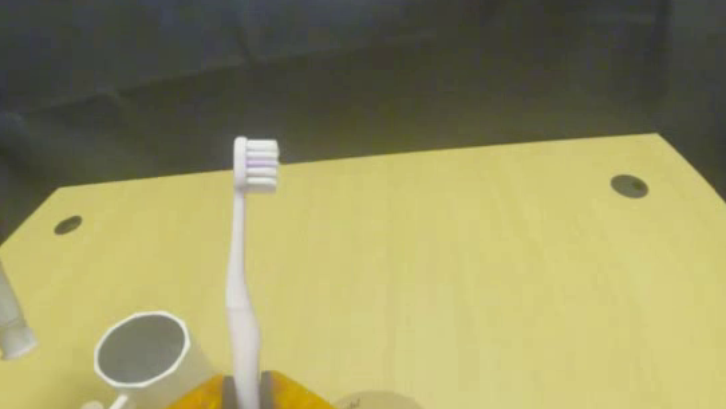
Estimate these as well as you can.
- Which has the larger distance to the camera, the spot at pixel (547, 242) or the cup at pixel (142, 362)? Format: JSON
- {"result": "spot at pixel (547, 242)"}
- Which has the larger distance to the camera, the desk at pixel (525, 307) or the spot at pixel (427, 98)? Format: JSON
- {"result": "spot at pixel (427, 98)"}
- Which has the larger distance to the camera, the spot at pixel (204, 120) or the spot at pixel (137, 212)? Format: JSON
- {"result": "spot at pixel (204, 120)"}
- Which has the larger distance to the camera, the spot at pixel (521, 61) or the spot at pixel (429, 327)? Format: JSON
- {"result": "spot at pixel (521, 61)"}
